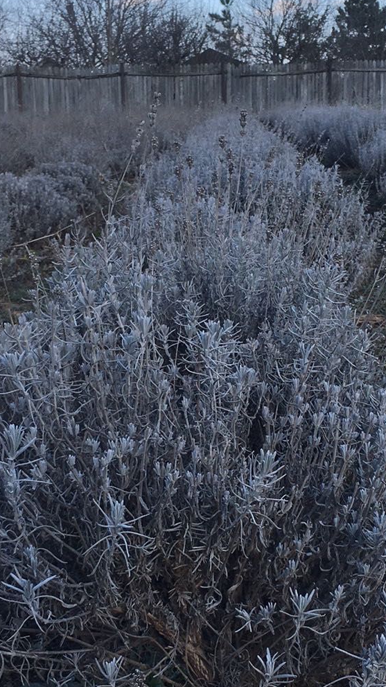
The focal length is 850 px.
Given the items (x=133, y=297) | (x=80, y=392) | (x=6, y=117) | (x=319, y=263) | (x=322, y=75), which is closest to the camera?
(x=80, y=392)

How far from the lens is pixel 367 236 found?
6.04m

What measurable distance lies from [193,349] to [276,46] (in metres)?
36.3

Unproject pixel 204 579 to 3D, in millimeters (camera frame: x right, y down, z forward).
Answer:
(25, 526, 1867)

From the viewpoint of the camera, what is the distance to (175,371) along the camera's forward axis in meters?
2.07

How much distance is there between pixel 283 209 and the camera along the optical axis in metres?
4.92

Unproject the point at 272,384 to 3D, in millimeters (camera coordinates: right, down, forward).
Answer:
(212, 110, 2262)

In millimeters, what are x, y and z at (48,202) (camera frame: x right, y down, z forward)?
(-1257, -1220, 7492)

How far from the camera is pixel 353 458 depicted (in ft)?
6.16

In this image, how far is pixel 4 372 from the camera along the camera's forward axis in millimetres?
2112

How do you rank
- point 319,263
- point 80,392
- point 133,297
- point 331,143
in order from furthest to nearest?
point 331,143, point 319,263, point 133,297, point 80,392

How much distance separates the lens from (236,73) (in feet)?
71.8

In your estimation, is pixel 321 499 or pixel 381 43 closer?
pixel 321 499

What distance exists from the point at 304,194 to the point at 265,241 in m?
3.02

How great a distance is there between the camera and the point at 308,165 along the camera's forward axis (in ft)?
25.0

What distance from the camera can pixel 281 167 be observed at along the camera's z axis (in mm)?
6959

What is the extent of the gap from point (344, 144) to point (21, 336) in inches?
364

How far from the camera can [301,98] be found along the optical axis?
68.5 ft

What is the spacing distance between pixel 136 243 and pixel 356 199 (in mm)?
3054

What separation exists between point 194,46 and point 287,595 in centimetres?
3355

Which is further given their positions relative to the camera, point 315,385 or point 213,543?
point 315,385

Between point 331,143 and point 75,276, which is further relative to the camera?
point 331,143

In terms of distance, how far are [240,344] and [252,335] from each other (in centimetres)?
54
